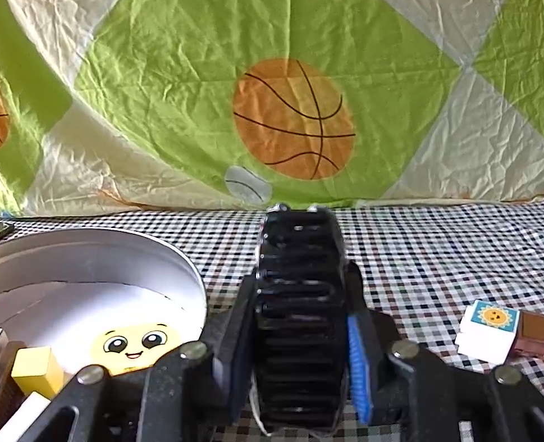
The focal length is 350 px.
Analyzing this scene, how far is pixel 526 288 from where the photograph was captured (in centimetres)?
26.4

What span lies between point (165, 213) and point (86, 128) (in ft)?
0.573

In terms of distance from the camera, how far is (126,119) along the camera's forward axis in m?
0.423

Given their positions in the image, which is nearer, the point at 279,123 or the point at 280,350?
the point at 280,350

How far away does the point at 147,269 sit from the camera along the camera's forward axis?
11.05 inches

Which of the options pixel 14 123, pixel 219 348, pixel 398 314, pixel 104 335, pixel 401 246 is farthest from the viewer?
pixel 14 123

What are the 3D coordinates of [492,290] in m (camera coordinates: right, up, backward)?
(0.207, -0.070, -0.275)

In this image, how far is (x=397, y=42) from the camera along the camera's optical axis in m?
0.371

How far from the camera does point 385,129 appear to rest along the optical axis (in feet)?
1.374

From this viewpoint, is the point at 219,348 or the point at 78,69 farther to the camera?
the point at 78,69

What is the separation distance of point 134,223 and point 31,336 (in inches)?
9.95

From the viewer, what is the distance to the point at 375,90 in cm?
39.7

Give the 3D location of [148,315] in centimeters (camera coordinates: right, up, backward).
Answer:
(-10.4, -8.0, -26.9)

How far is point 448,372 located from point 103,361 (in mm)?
189

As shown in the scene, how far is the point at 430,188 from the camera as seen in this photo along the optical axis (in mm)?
462

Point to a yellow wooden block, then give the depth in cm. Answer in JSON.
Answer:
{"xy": [37, 370], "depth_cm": 16.8}

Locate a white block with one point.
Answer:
(23, 418)

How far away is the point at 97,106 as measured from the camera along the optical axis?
16.37 inches

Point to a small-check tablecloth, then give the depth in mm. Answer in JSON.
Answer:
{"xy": [421, 253], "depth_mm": 357}

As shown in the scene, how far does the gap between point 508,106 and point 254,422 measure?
0.506 meters
